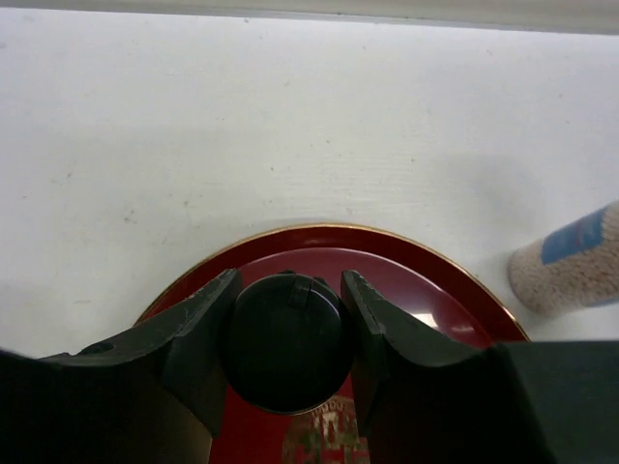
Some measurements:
| farther from camera (the spot at pixel column 439, row 37 vs the spot at pixel column 508, row 217) | the spot at pixel column 439, row 37 |
| farther from camera (the spot at pixel column 142, row 217 vs the spot at pixel column 191, row 342) | the spot at pixel column 142, row 217 |
| farther from camera (the spot at pixel column 407, row 391 vs the spot at pixel column 172, row 292) | the spot at pixel column 172, row 292 |
| measured depth of the spot at pixel column 78, row 208 | 27.9 cm |
